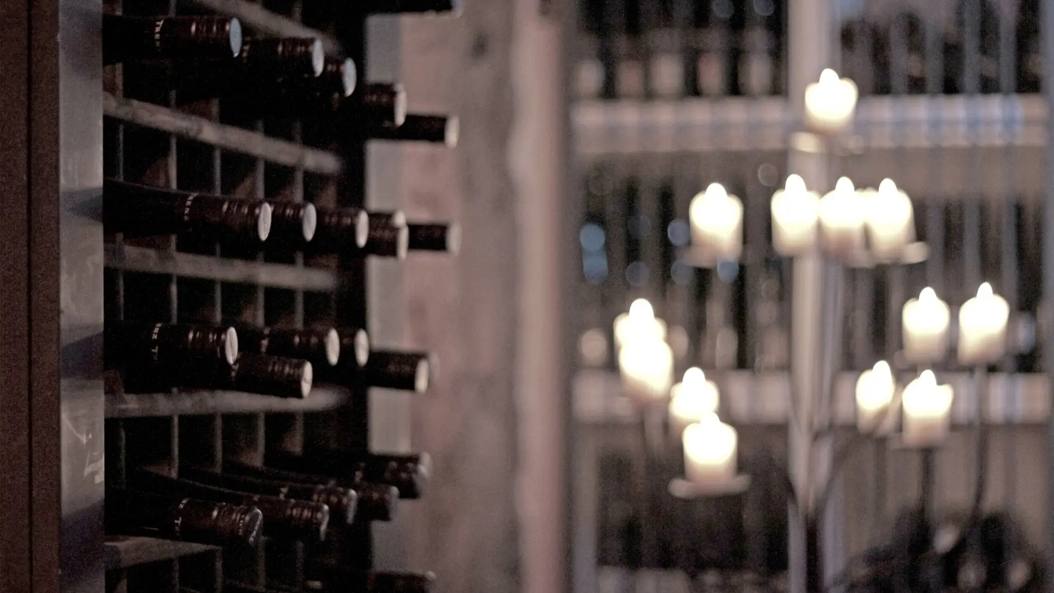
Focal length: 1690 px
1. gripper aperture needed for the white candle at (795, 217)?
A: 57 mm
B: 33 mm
A
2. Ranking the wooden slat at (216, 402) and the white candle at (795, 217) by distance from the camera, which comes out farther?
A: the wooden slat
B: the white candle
B
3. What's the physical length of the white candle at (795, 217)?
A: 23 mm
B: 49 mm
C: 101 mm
C
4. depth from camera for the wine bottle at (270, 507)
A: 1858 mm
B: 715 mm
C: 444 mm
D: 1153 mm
D
